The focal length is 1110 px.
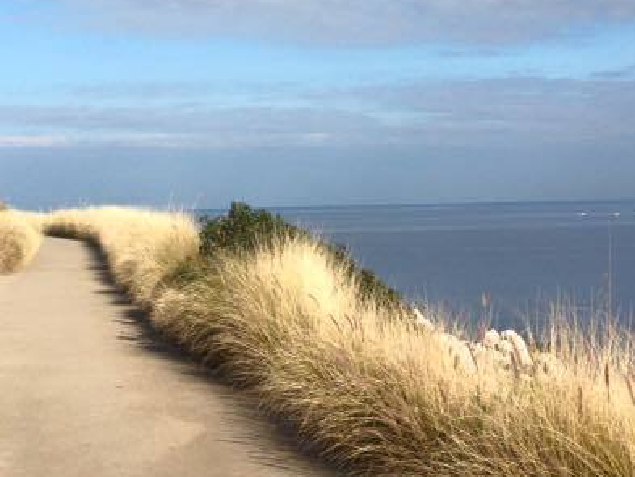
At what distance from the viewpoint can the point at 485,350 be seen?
8241mm

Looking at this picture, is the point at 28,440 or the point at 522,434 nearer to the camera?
the point at 522,434

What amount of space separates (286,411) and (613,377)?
3.58 metres

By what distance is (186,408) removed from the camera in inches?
373

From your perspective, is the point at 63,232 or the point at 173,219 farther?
the point at 63,232

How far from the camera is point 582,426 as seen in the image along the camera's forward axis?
5.46 meters

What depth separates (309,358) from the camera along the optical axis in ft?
29.9

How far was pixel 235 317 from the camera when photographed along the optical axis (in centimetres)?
1129

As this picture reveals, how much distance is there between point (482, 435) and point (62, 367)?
6.49m

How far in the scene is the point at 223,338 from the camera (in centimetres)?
1120

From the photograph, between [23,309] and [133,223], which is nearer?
[23,309]

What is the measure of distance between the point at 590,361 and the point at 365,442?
176cm

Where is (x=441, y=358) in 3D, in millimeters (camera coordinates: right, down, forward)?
(864, 824, 7800)

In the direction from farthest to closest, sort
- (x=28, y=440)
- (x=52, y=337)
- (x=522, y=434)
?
(x=52, y=337) → (x=28, y=440) → (x=522, y=434)

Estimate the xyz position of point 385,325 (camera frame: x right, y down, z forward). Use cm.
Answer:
(58, 74, 953)

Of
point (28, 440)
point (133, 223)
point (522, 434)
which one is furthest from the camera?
point (133, 223)

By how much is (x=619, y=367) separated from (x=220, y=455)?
2.98m

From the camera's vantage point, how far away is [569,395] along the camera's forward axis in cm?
585

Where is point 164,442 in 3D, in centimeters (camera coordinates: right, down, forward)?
(-114, 150, 835)

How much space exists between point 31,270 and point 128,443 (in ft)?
51.2

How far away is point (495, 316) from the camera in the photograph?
1038 inches

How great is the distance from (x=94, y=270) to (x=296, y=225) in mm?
9106

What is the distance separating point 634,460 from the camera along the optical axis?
4.87m
